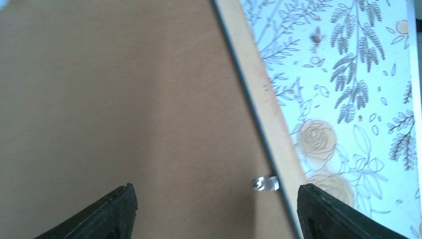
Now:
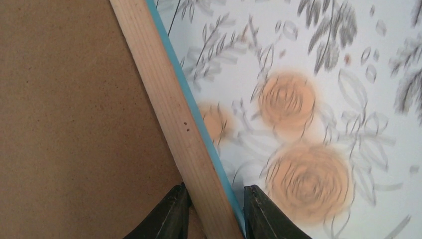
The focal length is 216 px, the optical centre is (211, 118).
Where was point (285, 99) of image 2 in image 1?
[315, 138]
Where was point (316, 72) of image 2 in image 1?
[338, 123]
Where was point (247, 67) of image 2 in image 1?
[292, 111]
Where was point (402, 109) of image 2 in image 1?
[393, 158]
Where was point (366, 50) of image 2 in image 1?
[372, 115]
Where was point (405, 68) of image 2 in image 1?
[397, 131]
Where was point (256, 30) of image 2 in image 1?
[301, 87]
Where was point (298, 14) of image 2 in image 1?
[330, 82]
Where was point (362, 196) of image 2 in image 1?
hidden
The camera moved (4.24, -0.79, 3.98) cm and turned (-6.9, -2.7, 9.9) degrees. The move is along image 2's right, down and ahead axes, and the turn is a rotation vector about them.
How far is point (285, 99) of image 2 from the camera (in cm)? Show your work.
In image 1: (315, 138)
Lens distortion: small
Without the rotation = (315, 138) rotated by (6.9, 2.7, -9.9) degrees = (328, 93)
Disparity in x = 328 − 285 = 43 px
Pixels from centre = 328 − 211 = 117 px
Depth = (focal length × move right − pixels from centre × move ahead) ÷ disparity = (216 × 4.24 − 117 × 3.98) ÷ 43 = (915.84 − 465.66) ÷ 43 = 450.18 ÷ 43 = 10.5 cm
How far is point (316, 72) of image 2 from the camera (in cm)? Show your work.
In image 1: (338, 123)
Lens distortion: small
Without the rotation = (338, 123) rotated by (6.9, 2.7, -9.9) degrees = (350, 73)
Disparity in x = 350 − 316 = 34 px
Pixels from centre = 350 − 211 = 139 px
Depth = (focal length × move right − pixels from centre × move ahead) ÷ disparity = (216 × 4.24 − 139 × 3.98) ÷ 34 = (915.84 − 553.22) ÷ 34 = 362.62 ÷ 34 = 10.7 cm
